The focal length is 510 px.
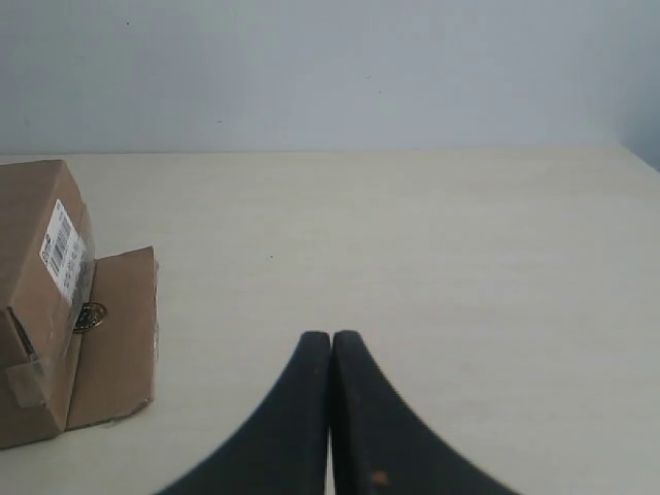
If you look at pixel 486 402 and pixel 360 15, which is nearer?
pixel 486 402

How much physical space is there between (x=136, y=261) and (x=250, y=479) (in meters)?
0.419

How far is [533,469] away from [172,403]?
22.4cm

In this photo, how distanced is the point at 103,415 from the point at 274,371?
0.359ft

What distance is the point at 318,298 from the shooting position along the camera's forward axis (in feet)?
1.387

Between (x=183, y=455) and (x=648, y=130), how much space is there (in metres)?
0.709

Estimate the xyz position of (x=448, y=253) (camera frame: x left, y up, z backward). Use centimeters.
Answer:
(-11.3, -2.4, -48.1)

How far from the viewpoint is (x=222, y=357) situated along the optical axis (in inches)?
14.39

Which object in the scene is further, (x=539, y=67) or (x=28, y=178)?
(x=539, y=67)

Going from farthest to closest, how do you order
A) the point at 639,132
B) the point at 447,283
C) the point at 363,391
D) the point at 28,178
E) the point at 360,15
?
the point at 639,132 > the point at 360,15 > the point at 447,283 > the point at 28,178 > the point at 363,391

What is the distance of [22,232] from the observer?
12.13 inches

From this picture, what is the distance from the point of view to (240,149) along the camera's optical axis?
0.685 m

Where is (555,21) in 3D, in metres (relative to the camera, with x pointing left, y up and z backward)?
(-0.269, 0.245, -0.609)

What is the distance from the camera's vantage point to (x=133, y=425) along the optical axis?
31.7 centimetres

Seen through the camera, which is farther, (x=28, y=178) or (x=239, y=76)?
(x=239, y=76)

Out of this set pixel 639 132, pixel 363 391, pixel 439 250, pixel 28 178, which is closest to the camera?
pixel 363 391

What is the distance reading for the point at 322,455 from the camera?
2.80 inches

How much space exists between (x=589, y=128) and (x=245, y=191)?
1.544 ft

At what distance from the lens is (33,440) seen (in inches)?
11.98

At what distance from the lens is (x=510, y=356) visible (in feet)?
1.220

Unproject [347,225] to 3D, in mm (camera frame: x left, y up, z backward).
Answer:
(-19, 2, -522)

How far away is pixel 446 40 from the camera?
24.25 inches

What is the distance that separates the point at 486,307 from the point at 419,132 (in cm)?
32.9
